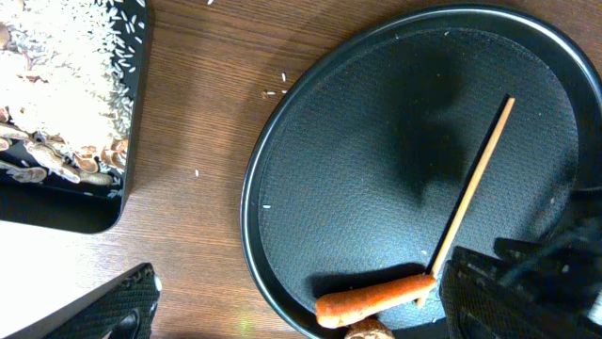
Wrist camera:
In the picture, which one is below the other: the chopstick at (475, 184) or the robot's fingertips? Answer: The robot's fingertips
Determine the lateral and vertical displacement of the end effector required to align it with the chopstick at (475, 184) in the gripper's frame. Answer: Right by 17.4 centimetres, then down by 7.4 centimetres
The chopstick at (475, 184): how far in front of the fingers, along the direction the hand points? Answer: 19.7 centimetres
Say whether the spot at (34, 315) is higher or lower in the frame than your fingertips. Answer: Lower
